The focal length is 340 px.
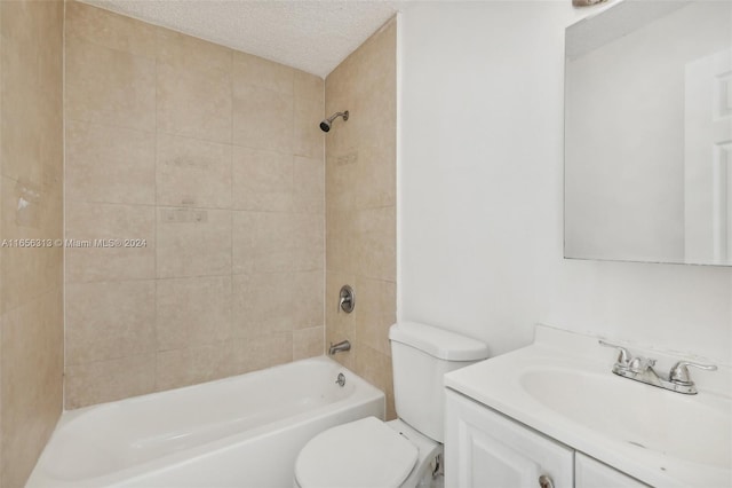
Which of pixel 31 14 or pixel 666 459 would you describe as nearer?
pixel 666 459

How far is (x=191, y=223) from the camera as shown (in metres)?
1.87

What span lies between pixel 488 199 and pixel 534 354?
22.0 inches

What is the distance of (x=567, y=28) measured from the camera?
1.00 metres

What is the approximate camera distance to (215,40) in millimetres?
1936

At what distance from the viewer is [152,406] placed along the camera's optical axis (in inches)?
69.5

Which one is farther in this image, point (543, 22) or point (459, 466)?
point (543, 22)

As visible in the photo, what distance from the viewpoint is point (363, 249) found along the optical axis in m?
1.92

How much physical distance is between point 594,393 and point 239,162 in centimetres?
197

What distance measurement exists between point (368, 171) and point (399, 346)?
37.9 inches

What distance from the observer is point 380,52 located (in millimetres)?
1792

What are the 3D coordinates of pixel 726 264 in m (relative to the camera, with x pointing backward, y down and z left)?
(-0.72, 0.04, -0.77)

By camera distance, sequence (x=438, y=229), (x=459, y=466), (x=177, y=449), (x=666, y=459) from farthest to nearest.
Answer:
(x=177, y=449) > (x=438, y=229) > (x=459, y=466) > (x=666, y=459)

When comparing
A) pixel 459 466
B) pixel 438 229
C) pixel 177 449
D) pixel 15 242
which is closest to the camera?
pixel 459 466

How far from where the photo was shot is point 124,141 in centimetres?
171

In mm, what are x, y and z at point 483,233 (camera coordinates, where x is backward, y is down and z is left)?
(-1280, -41, -446)

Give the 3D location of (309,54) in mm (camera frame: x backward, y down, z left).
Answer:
(-2053, -1156, 346)

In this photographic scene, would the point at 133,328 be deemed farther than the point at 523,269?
Yes

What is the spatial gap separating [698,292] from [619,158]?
382 millimetres

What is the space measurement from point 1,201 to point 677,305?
5.73 feet

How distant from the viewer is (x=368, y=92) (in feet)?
6.16

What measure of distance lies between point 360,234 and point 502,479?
1.39 metres

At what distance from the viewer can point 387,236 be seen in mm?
1734
